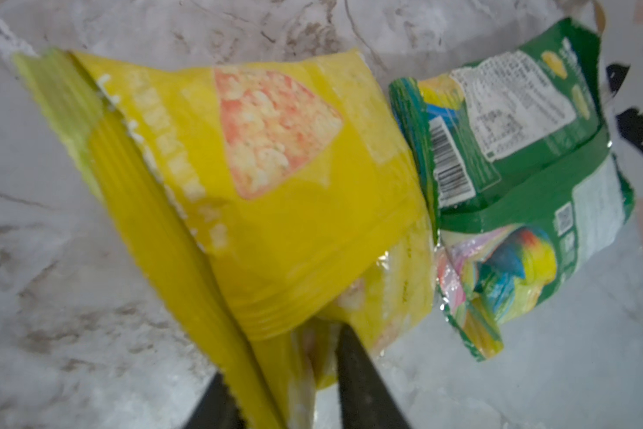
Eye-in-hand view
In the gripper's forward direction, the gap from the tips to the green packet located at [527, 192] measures 2.2 inches.
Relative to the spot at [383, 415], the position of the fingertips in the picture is higher.
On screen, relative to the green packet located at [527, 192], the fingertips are lower.
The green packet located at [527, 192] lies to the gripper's right.
